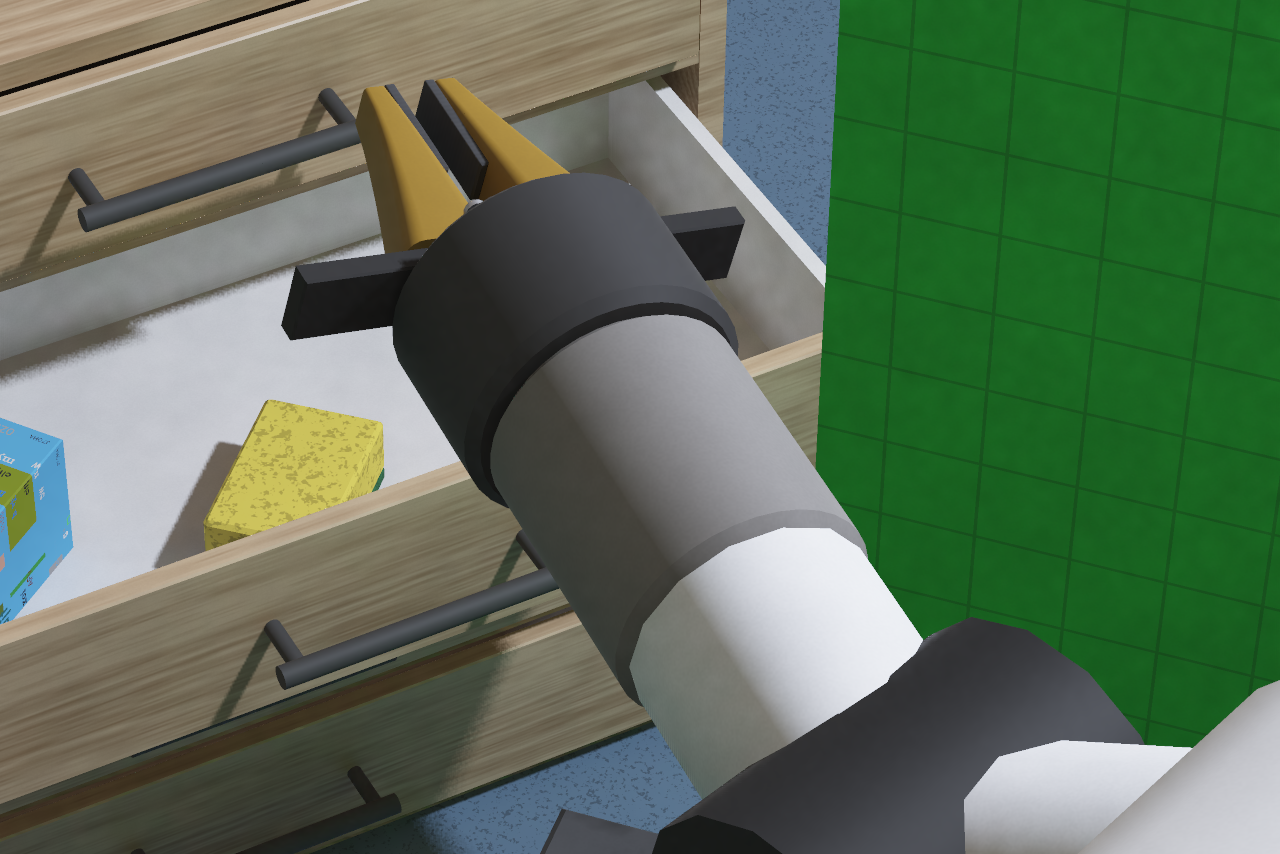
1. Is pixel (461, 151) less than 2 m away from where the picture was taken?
yes
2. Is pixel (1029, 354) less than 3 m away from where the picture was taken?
yes
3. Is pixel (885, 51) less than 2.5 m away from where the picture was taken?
yes
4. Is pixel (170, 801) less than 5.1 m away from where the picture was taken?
yes
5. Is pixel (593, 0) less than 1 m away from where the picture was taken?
no
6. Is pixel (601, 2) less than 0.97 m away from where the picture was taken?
no
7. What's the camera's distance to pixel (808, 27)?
Roughly 2.99 m.
